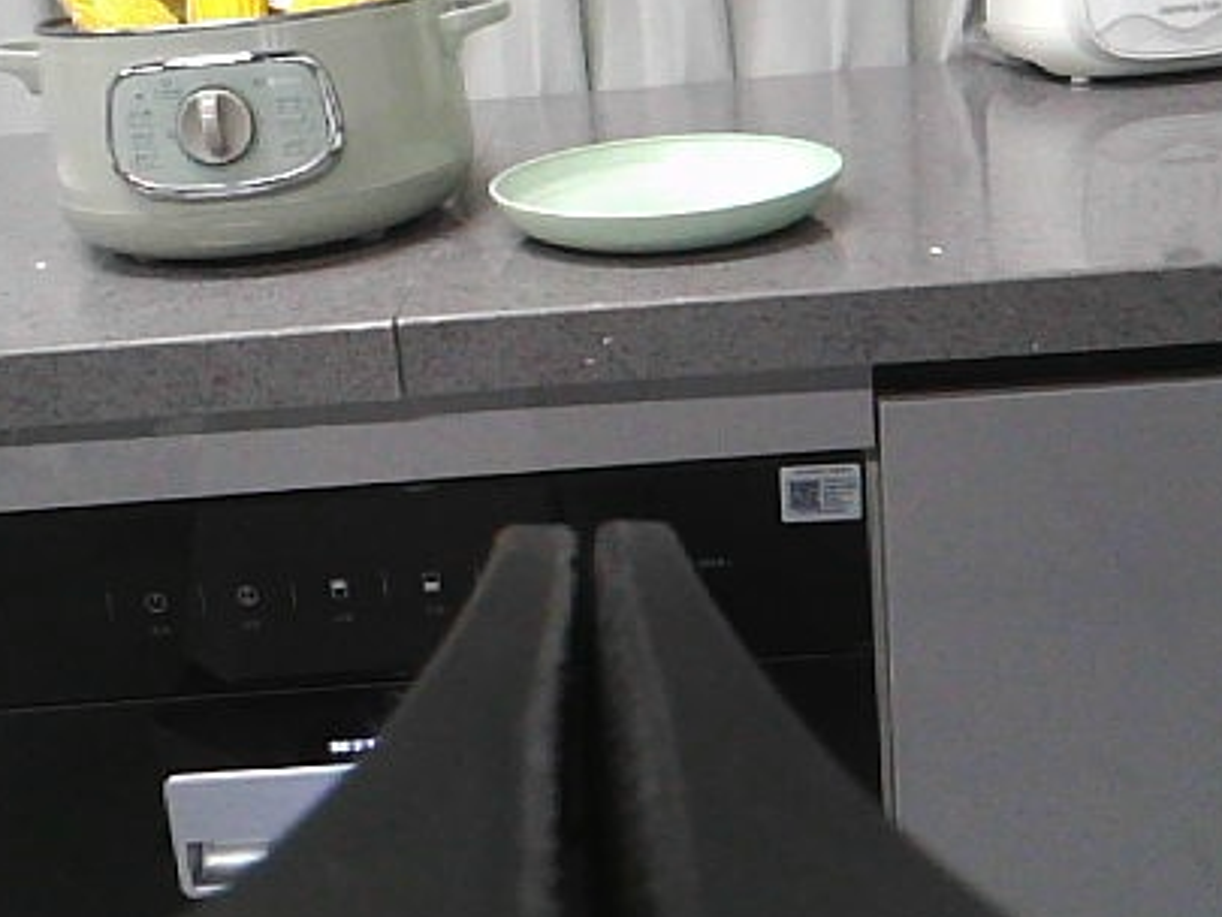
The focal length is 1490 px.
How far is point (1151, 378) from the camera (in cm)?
71.4
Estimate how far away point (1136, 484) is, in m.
0.729
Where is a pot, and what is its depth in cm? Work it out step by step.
Position in the image: (270, 134)
Edges: (246, 22), (264, 250)
Apparent size = √((264 - 246)² + (250 - 22)²) = 229 px
True size ≈ 12.2 cm
Depth = focal length × true size / apparent size = 1490 × 12.2 / 229 = 79.4 cm
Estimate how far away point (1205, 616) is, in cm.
74.8
